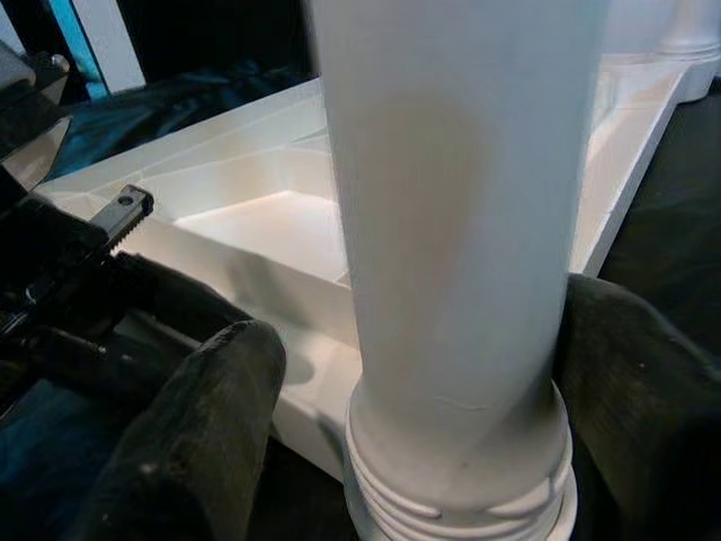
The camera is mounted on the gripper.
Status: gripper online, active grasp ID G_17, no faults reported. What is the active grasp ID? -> G_17
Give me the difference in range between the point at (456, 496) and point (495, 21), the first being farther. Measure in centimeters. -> 3.3
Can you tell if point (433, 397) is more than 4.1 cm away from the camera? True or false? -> true
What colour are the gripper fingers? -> Dark grey or black
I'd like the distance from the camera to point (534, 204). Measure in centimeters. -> 6.2
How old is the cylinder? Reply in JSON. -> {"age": null, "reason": "The photo can't show how old the cylinder is."}
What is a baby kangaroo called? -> A joey
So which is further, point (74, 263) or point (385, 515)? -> point (74, 263)
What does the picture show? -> A close-up of a white cylindrical column with a ringed base between dark gripper fingers, with a white tray-like structure behind it.
